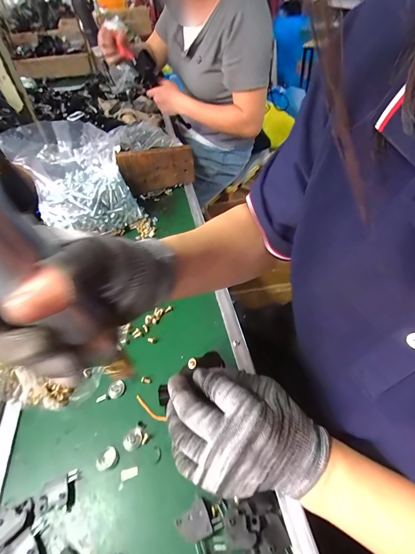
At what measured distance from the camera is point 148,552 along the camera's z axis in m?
0.23

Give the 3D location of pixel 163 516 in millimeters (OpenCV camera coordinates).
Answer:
(-38, 210, 248)

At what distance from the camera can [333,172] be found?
0.20m

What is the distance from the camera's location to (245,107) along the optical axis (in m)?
0.78

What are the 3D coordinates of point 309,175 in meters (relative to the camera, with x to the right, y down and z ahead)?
(0.079, -0.078, 0.218)

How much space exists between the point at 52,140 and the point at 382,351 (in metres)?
0.57

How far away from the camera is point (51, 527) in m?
0.24

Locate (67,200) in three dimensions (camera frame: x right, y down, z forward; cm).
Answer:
(-21.7, -11.8, 43.6)

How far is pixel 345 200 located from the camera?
0.20 meters

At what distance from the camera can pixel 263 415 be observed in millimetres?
201

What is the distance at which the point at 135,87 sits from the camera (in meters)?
1.08

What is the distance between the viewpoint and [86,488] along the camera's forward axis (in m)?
0.26

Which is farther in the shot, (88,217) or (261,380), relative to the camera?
(88,217)

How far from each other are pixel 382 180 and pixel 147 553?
13.12 inches

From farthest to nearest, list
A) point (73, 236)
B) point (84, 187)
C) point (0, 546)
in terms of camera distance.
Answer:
point (84, 187), point (0, 546), point (73, 236)

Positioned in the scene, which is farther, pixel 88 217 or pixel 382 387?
pixel 88 217

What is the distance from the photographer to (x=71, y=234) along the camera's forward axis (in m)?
0.17

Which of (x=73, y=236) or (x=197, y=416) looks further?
(x=197, y=416)

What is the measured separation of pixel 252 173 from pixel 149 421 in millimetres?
1049

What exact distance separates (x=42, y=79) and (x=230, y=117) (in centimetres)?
101.6

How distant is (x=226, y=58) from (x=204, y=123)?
18.3cm

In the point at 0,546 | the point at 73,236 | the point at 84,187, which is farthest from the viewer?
the point at 84,187

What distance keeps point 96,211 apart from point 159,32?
781 mm
